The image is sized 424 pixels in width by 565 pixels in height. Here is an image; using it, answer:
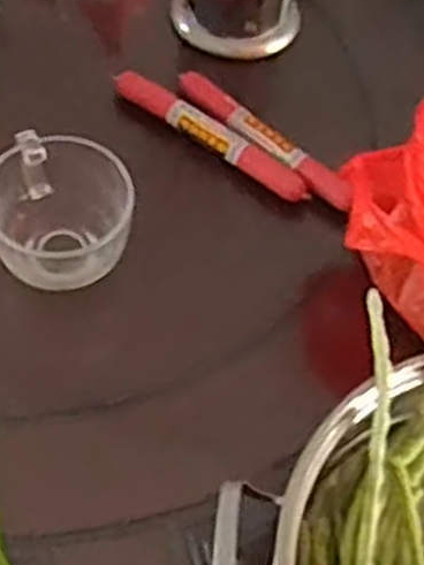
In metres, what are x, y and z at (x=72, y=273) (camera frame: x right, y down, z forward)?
(-0.103, -0.007, 0.672)

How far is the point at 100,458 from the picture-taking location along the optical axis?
0.706m

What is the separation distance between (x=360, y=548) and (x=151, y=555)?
0.139m

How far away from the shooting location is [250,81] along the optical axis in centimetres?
88.7

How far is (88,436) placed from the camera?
70.7 centimetres

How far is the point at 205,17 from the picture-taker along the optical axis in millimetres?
835

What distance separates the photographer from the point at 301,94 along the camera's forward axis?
2.836ft

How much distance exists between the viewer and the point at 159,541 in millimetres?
615

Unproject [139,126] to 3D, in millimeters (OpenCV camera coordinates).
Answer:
(-62, -135, 787)

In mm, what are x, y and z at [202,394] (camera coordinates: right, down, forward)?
(-8, 87, 722)

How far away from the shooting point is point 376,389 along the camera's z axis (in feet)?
1.872

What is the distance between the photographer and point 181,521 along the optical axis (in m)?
0.625

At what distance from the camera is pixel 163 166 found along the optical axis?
30.90 inches
